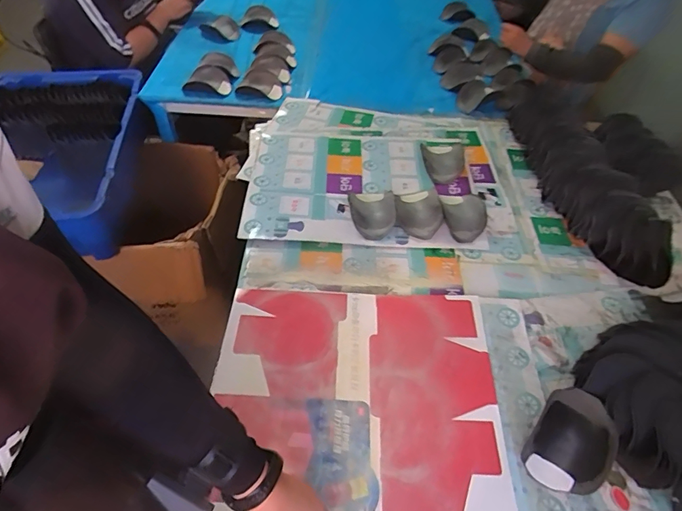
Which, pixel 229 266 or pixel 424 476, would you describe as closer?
pixel 424 476

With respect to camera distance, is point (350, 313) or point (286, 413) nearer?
point (286, 413)

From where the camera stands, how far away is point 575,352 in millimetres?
813

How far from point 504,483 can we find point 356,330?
33.1 cm

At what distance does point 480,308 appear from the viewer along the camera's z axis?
829mm

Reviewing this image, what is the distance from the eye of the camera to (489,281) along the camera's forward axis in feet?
2.964

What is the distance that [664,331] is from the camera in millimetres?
715

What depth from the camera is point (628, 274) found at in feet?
2.949

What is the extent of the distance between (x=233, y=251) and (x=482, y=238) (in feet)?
2.339

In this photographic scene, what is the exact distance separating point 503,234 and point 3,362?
0.943 metres

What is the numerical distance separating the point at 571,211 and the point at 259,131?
2.686ft

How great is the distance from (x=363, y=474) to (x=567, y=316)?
1.646ft

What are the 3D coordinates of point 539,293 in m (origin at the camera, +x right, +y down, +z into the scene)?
(0.403, 0.078, 0.891)

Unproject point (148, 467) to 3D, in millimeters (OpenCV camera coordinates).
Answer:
(-190, 210, 434)

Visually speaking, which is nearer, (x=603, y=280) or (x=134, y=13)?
(x=603, y=280)

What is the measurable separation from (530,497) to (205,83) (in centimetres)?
133.1

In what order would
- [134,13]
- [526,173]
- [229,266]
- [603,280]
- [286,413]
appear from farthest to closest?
1. [134,13]
2. [229,266]
3. [526,173]
4. [603,280]
5. [286,413]

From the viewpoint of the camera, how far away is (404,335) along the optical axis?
80.0 centimetres

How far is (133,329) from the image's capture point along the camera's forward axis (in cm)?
42.4

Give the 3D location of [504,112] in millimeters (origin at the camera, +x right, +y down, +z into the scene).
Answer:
(517, -453, 1388)

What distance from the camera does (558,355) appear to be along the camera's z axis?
0.799 metres

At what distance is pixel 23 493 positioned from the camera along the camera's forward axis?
32.9cm

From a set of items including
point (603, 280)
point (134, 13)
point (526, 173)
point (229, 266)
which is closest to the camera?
point (603, 280)
